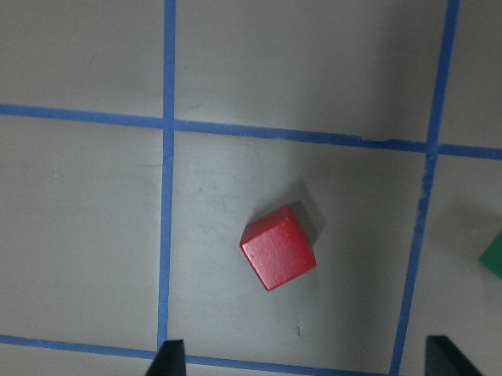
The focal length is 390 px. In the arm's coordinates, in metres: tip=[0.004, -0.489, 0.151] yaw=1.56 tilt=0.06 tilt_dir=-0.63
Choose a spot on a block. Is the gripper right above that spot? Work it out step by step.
Block: pixel (275, 245)
Going straight down, the gripper lands at: (294, 243)
Gap right in the picture ≈ -0.015 m
Gap up in the picture ≈ -0.001 m
Picture right, in the arm's axes = (cos(yaw), sin(yaw)) = (cos(1.56), sin(1.56)) = (0.011, 1.000)
Picture up, in the arm's axes = (-sin(yaw), cos(yaw)) = (-1.000, 0.011)
Move = gap right × picture right + gap up × picture up = -0.015 × (0.011, 1.000) + (-0.001) × (-1.000, 0.011) = (0.001, -0.015) m
New position = tip + move = (0.004, -0.489) + (0.001, -0.015) = (0.005, -0.504) m
Length of the move = √(0.001² + (-0.015)²) = 0.015 m
Lined up (within 0.02 m)? 0.015 < 0.02, so yes
